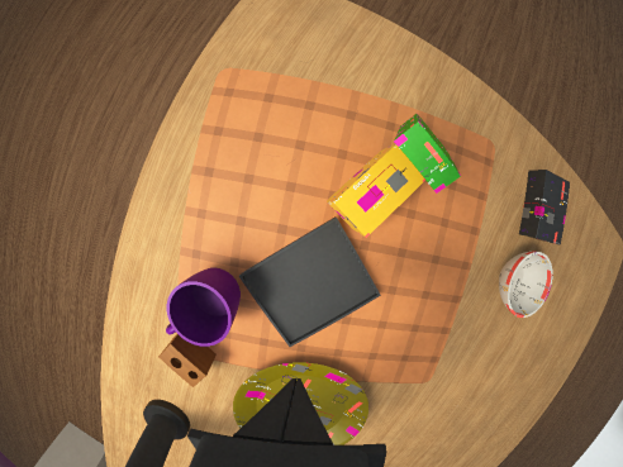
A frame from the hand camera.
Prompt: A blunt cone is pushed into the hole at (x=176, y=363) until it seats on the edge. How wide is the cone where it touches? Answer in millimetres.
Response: 17

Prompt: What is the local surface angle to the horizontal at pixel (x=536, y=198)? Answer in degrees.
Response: 89

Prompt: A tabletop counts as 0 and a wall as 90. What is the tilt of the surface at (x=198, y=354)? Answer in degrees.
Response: 90

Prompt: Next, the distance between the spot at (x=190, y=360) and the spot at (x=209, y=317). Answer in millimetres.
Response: 65

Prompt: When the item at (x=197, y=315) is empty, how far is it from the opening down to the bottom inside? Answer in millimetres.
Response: 70

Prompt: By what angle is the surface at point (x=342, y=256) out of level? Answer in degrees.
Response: 0

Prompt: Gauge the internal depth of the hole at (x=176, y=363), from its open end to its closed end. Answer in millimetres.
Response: 13

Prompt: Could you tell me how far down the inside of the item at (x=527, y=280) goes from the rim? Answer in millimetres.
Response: 50

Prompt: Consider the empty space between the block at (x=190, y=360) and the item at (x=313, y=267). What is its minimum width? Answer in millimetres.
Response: 107

